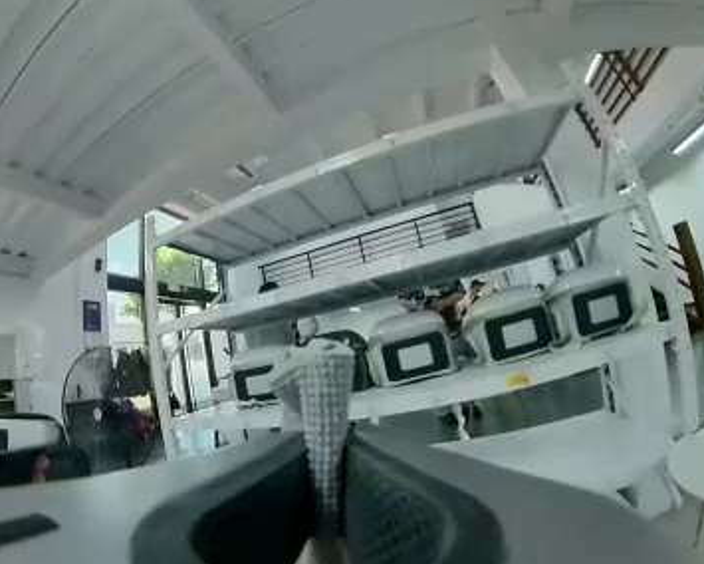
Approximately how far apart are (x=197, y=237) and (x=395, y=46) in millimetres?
1719

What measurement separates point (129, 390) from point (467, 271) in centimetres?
453.6

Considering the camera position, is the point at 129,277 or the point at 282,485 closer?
the point at 282,485

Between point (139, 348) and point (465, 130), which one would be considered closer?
point (465, 130)

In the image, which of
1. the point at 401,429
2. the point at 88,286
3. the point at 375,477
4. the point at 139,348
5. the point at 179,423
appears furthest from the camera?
the point at 139,348

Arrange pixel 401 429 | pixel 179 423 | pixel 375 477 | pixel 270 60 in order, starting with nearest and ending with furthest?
1. pixel 375 477
2. pixel 179 423
3. pixel 270 60
4. pixel 401 429

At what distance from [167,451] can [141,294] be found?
4.62m

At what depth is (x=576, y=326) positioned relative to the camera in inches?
34.90

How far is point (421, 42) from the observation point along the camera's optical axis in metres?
1.61

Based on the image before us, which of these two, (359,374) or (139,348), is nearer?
(359,374)

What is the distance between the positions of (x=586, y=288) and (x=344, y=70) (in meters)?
1.85

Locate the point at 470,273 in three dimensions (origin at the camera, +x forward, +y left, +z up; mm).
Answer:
(1448, -595, 44)

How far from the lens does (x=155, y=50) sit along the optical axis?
1.21 m

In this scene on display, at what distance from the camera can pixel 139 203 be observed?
83.68 inches

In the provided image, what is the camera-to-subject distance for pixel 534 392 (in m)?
2.97

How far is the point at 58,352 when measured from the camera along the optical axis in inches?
107.83

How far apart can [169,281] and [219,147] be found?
13.130ft

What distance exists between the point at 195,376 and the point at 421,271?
15.824 feet

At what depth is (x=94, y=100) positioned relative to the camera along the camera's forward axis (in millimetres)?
1317

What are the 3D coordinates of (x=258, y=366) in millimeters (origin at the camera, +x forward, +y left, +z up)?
(1197, 392, -360)

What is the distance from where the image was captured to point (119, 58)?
1.15 metres

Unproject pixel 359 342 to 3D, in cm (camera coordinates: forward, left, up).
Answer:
(117.8, -3.3, -24.2)

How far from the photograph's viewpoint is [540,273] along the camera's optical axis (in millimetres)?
4125
